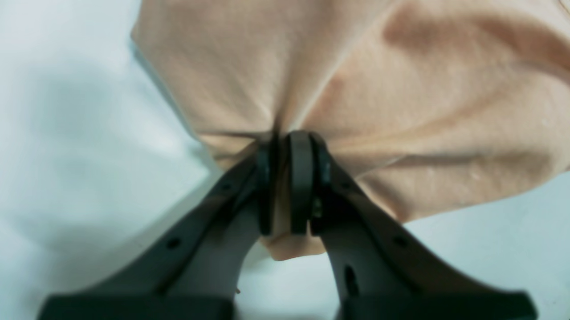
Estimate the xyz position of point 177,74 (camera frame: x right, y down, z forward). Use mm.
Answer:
(-50, -39, 107)

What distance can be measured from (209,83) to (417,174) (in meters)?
0.11

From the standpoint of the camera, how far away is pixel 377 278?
0.06m

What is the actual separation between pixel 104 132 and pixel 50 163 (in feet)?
0.14

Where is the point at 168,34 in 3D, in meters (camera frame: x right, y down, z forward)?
(-0.053, -0.055, 0.104)

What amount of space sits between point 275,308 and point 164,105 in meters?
0.13

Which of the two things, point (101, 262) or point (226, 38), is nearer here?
point (226, 38)

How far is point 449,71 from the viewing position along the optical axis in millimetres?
115

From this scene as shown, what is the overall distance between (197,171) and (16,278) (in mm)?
162

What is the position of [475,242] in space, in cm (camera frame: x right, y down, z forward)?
(11.2, 4.8, 14.4)

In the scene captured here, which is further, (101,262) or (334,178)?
(101,262)

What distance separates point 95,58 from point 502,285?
263 mm

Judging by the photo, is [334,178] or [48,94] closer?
[334,178]

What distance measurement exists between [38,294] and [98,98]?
0.497 feet

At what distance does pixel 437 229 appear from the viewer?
146mm

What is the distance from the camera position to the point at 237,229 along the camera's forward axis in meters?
0.08

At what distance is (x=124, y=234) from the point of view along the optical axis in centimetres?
14.1

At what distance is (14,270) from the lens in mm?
159

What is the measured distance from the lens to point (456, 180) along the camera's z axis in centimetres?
12.5

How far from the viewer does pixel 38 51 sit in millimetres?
119

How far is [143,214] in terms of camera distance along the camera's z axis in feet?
0.45
